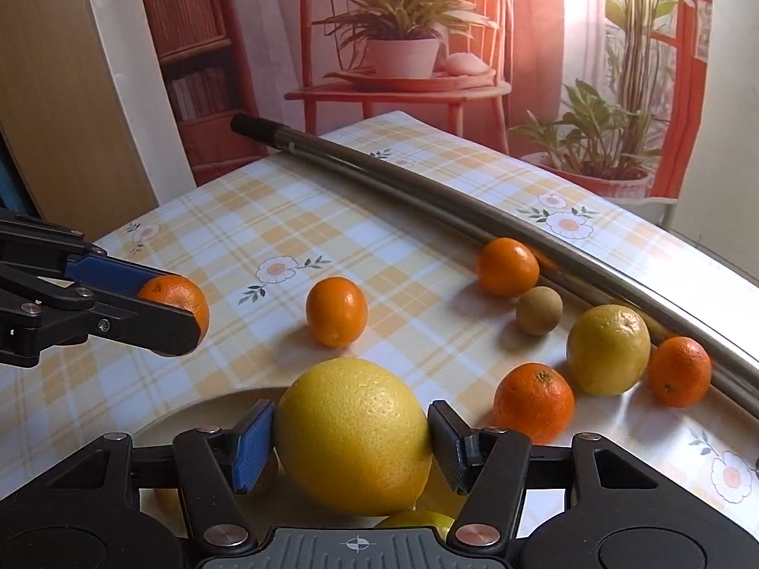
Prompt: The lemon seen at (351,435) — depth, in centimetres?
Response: 12.1 cm

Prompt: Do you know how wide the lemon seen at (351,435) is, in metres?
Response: 0.049 m

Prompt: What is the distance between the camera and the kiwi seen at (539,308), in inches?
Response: 8.8 in

